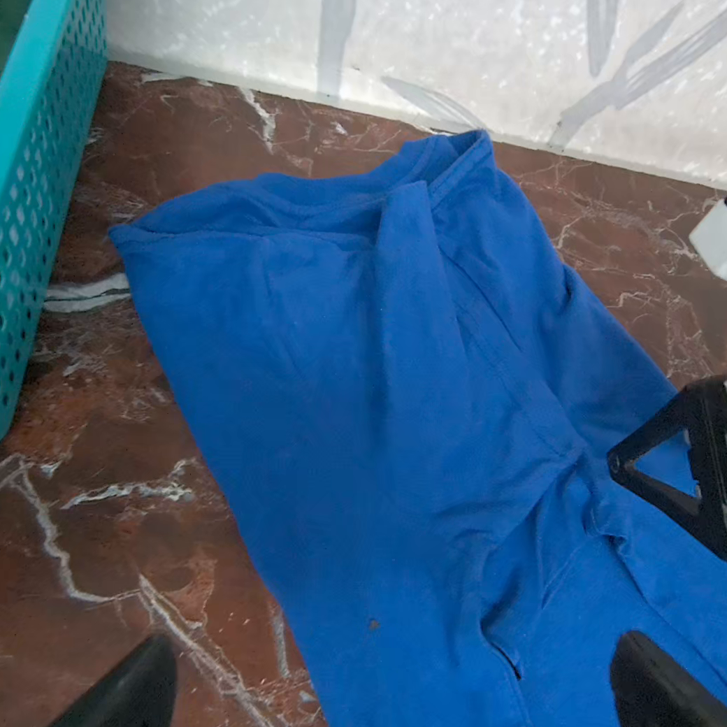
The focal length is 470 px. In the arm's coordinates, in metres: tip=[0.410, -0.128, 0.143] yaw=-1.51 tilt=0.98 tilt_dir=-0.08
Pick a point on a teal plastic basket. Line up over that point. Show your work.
Teal plastic basket: pixel (17, 217)
Where the gripper would land: (331, 669)
Error right in the image: about -0.147 m
Error up in the image: about 0.157 m
Image right, in the arm's axes = (cos(yaw), sin(yaw)) = (cos(-1.51), sin(-1.51)) = (0.061, -0.998)
Image up, in the arm's axes = (-sin(yaw), cos(yaw)) = (0.998, 0.061)
Move = error right * image right + error up * image up = -0.147 * (0.061, -0.998) + 0.157 * (0.998, 0.061) = (0.148, 0.156) m
Target = tip + move = (0.410, -0.128) + (0.148, 0.156) = (0.558, 0.028) m
Distance to move = sqrt(0.148^2 + 0.156^2) = 0.215 m
Lined up already (within 0.02 m)? 0.215 >= 0.02, so no
